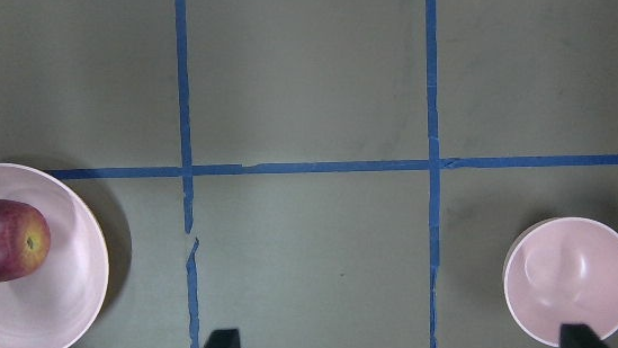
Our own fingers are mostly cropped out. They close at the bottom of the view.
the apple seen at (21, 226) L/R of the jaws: left
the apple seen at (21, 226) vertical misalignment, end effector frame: down by 41 mm
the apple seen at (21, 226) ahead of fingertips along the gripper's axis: 294 mm
